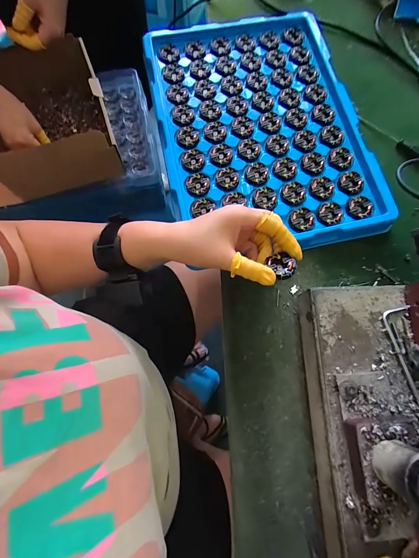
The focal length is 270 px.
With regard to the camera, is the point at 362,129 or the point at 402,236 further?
the point at 362,129

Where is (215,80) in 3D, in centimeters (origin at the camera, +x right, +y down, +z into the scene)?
(0.9, -29.8, 41.1)

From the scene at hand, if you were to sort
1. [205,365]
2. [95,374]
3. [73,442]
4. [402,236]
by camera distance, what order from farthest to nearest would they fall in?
[205,365] > [402,236] > [95,374] > [73,442]

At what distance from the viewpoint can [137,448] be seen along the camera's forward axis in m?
0.228

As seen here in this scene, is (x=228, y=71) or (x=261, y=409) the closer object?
(x=261, y=409)

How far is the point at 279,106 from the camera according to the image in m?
0.400

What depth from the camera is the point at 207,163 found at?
37.3cm

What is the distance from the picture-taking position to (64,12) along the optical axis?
0.606 meters

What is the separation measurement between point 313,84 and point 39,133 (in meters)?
0.473

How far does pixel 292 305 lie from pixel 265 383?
9.7 centimetres

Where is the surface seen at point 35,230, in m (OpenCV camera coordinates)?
(-0.207, -0.058, 0.326)

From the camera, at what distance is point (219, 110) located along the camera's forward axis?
394 millimetres

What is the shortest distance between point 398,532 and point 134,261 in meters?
0.340

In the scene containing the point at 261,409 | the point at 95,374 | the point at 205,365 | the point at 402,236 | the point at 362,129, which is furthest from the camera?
the point at 205,365

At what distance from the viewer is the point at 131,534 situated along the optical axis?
198 mm

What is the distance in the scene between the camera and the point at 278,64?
0.429m

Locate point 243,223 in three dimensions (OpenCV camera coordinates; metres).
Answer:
(0.034, -0.056, 0.274)

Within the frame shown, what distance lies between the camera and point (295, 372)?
1.025 feet

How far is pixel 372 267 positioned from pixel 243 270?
197mm

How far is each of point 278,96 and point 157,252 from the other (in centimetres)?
31.5

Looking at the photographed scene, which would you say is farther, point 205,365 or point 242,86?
point 205,365

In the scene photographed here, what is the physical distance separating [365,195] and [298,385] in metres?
0.260

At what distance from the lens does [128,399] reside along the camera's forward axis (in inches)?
9.13
